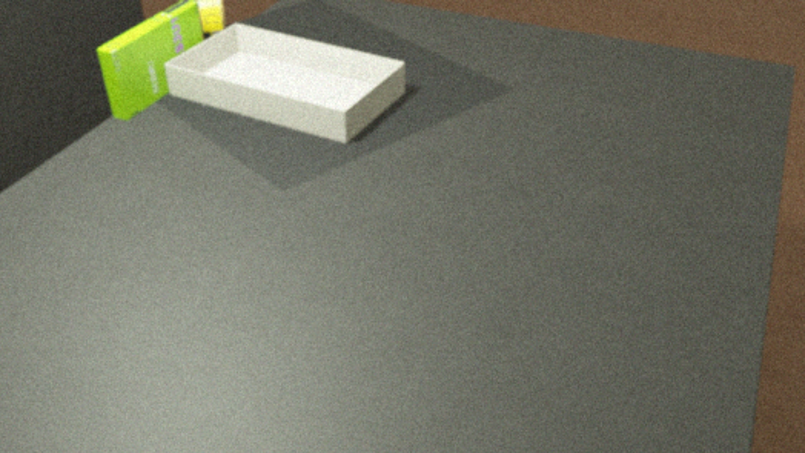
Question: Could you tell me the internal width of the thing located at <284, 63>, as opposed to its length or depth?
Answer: approximately 14cm

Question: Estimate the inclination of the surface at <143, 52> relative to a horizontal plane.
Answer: approximately 90 degrees

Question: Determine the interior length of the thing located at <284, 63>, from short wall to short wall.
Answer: approximately 26cm

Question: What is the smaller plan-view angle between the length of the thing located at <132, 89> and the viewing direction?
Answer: approximately 24 degrees

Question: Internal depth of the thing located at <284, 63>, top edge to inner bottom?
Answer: approximately 4cm

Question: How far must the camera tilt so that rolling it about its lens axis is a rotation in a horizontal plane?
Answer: approximately 54 degrees

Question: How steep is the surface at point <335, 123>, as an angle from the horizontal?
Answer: approximately 90 degrees

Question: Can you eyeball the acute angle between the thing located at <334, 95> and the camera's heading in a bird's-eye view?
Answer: approximately 62 degrees

